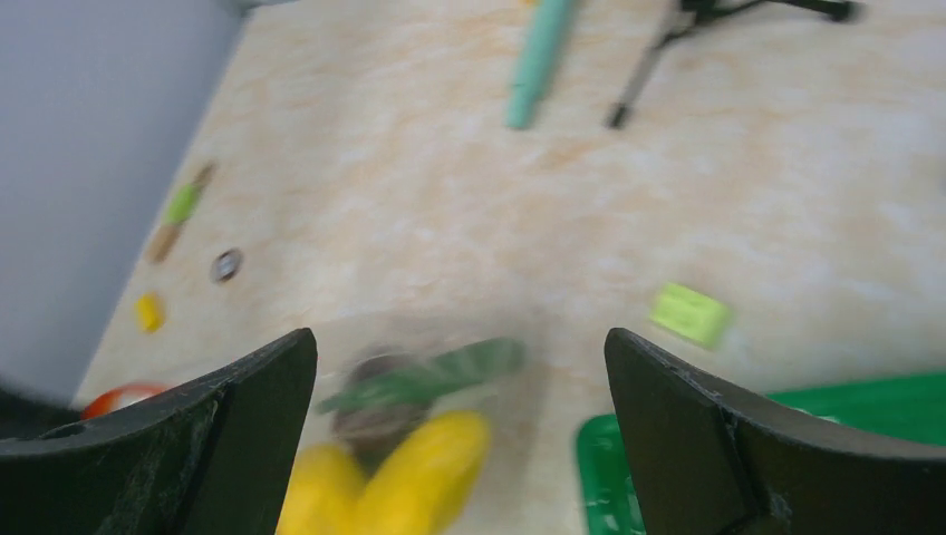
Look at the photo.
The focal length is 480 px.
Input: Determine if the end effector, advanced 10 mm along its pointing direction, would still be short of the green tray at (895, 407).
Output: Yes.
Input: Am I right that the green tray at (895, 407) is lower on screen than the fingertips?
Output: Yes.
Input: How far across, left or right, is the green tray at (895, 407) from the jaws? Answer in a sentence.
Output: To be in line with the green tray at (895, 407), the fingertips should slide 0.222 m to the right.
